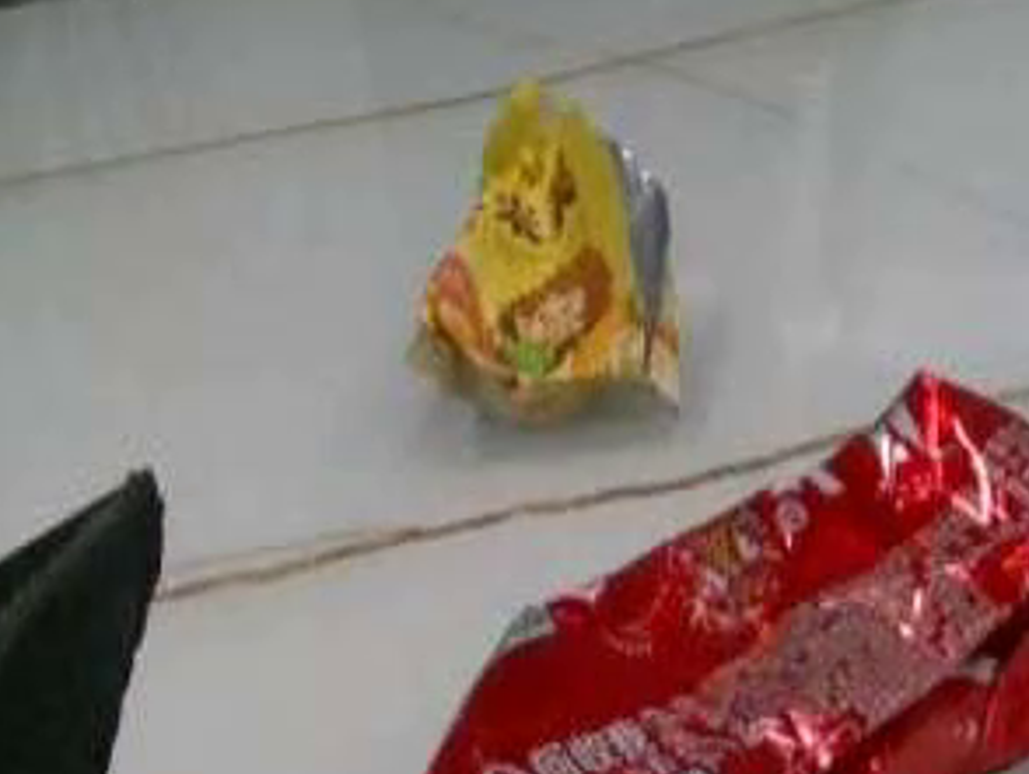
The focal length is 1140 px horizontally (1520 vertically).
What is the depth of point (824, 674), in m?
0.172
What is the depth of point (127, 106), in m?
0.655
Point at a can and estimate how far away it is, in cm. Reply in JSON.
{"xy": [803, 719], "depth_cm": 16.6}
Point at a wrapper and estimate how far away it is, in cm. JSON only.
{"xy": [547, 271], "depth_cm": 32.5}
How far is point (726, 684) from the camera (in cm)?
17.7
